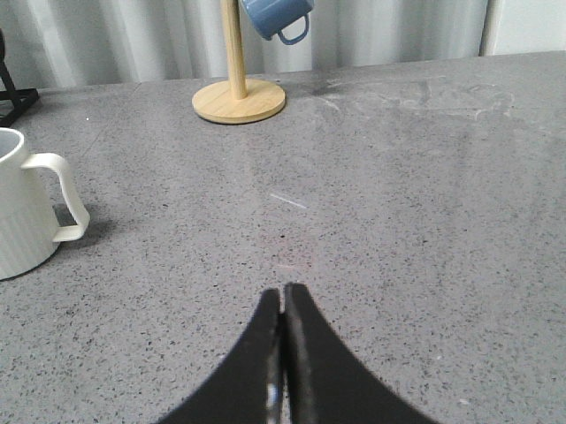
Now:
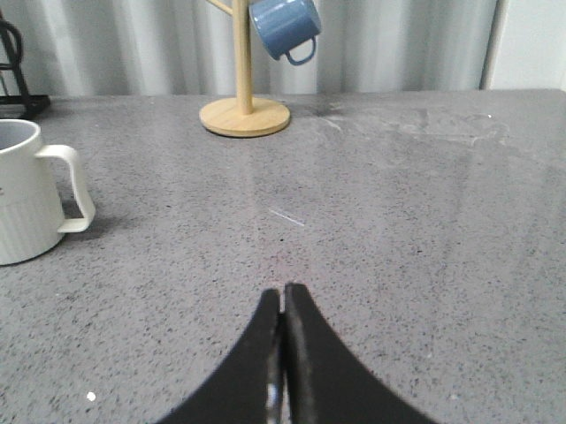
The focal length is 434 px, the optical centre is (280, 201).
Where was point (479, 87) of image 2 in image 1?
[480, 54]
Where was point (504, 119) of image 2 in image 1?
[509, 88]
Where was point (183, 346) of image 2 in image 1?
[187, 360]
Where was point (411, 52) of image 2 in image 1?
[409, 20]
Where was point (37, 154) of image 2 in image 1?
[24, 165]
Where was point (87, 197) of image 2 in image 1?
[80, 204]
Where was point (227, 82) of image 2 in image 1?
[220, 63]
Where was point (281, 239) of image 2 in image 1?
[282, 236]
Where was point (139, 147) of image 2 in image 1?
[131, 141]
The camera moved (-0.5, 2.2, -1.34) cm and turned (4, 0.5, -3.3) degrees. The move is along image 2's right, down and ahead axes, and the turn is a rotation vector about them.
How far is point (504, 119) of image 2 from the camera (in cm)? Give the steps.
Same point in image 1: (509, 88)
Lens distortion: small
With the camera's turn undone = (509, 88) rotated by (-4, -0.5, 3.3) degrees = (506, 133)
Shift in y = 133 - 119 = 14 px
Pixels from centre = 133 - 201 = -68 px
Depth = (focal length × move down - pixels from centre × move ahead) / shift = (434 × 2.2 - (-68) × (-1.34)) / 14 = (954.8 - 91.12) / 14 = 863.68 / 14 = 61.7 cm
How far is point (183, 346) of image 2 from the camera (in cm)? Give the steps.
Same point in image 1: (187, 360)
Lens distortion: small
With the camera's turn undone = (187, 360) rotated by (-4, -0.5, 3.3) degrees = (170, 390)
Shift in y = 390 - 346 = 44 px
Pixels from centre = 390 - 201 = 189 px
Depth = (focal length × move down - pixels from centre × move ahead) / shift = (434 × 2.2 - 189 × (-1.34)) / 44 = (954.8 - (-253.26)) / 44 = 1208.06 / 44 = 27.5 cm
